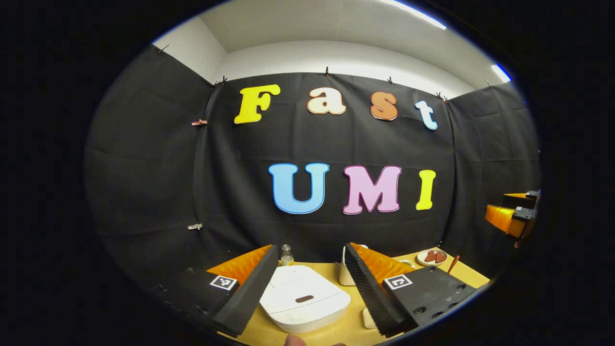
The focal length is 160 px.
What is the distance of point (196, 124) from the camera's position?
0.765m

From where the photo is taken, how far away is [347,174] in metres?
0.817

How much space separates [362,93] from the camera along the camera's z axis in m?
0.832

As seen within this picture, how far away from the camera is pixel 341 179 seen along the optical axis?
2.706 ft

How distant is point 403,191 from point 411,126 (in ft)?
1.572

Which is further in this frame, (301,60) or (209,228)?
(301,60)

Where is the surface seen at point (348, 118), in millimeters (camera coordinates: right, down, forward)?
(238, -386, 838)

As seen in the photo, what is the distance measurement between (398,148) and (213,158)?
1130 mm

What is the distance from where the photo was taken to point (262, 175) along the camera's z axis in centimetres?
82.6

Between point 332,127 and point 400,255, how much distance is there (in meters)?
1.028

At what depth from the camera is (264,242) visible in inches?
31.68

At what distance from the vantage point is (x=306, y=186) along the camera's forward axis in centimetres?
82.7

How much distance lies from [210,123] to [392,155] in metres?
1.185

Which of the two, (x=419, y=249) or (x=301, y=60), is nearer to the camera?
(x=419, y=249)

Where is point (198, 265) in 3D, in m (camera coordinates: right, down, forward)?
(-0.710, 0.656, 0.633)

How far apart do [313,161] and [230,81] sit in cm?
95.8

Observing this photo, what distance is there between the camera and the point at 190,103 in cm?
67.1

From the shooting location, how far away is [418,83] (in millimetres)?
802

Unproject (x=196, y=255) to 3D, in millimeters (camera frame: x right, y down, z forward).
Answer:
(-712, 573, 655)

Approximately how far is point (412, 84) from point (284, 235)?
5.144ft

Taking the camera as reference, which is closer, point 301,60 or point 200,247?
point 200,247
